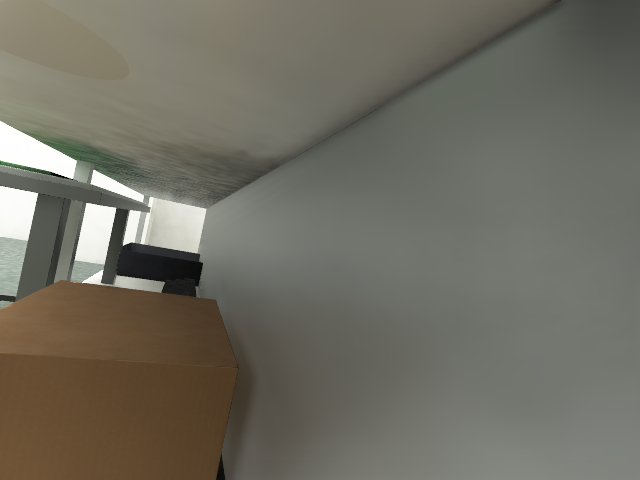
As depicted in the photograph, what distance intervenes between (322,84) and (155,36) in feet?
0.46

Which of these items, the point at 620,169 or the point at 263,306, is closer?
the point at 620,169

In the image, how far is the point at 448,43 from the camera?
0.729 ft

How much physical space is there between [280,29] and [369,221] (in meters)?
0.16

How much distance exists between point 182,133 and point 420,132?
46.5 cm

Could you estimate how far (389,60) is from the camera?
254mm

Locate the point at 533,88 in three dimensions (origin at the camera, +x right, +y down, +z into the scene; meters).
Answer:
(0.106, -0.075, 0.178)

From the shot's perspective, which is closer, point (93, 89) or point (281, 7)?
point (281, 7)

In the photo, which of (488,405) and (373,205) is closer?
(488,405)

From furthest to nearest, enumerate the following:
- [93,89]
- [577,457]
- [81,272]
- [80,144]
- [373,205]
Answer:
1. [81,272]
2. [80,144]
3. [93,89]
4. [373,205]
5. [577,457]

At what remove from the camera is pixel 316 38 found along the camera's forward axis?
24.5 centimetres

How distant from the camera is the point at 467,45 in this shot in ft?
0.72

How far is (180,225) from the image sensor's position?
20.323 feet

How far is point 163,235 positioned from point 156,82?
624.4 centimetres

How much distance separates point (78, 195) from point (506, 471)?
104.6 cm

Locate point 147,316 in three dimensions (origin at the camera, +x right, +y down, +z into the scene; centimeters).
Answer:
(-35.1, 15.6, 72.7)

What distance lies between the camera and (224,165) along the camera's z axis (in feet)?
2.74

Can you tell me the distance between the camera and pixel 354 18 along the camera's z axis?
0.710ft

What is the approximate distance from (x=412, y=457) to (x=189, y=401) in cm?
42.5

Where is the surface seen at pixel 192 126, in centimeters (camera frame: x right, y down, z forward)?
(-19.4, -17.2, 54.2)

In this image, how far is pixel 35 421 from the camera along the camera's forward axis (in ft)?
1.53

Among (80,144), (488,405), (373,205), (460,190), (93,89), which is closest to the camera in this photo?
(488,405)

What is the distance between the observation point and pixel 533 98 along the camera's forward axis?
177 mm
